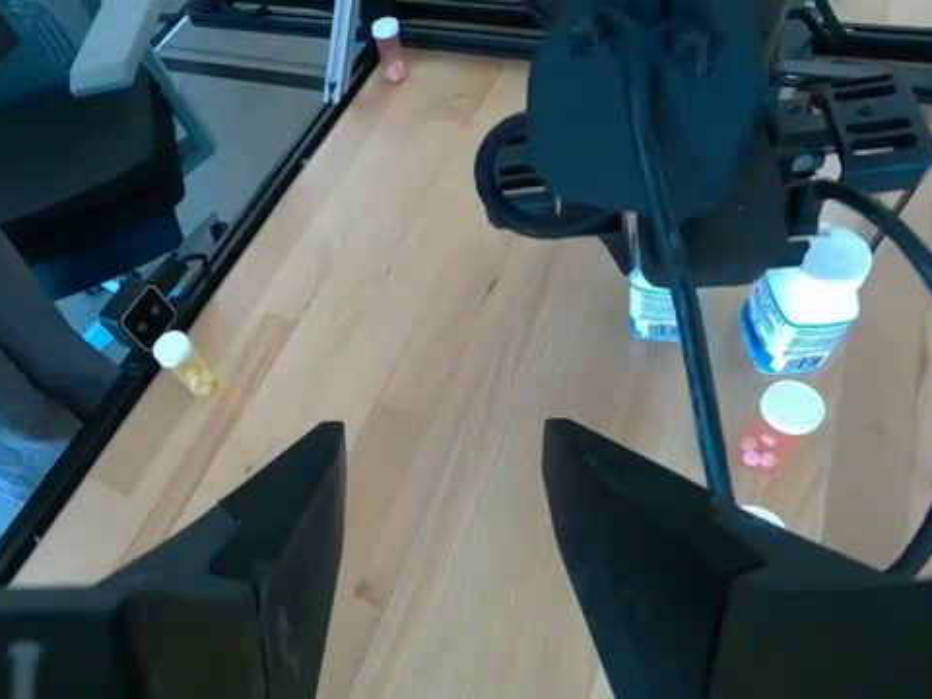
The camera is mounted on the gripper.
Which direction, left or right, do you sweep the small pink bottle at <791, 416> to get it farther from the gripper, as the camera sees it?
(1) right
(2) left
1

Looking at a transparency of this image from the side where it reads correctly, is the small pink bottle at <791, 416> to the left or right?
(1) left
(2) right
2

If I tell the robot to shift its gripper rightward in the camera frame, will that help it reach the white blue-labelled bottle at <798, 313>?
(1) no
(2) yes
2

